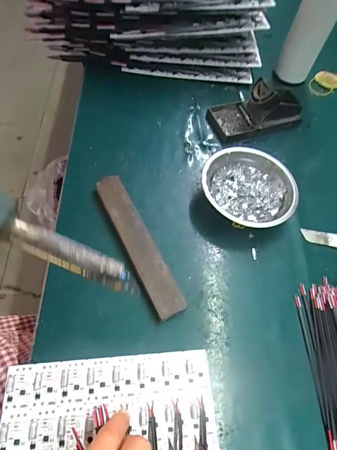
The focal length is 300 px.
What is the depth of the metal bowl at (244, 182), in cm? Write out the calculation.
Edges: (202, 187), (298, 187)
Physical size ≈ 13.2 cm
Apparent size = 298 - 202 = 96 px
Distance from the camera = focal length × physical size / apparent size = 300 × 13.2 / 96 = 41.2 cm
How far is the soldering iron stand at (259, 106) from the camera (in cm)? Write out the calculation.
Edges: (219, 140), (295, 95)
Physical size ≈ 14.0 cm
Apparent size = √((295 - 219)² + (140 - 95)²) = 88 px
Distance from the camera = focal length × physical size / apparent size = 300 × 14.0 / 88 = 47.7 cm
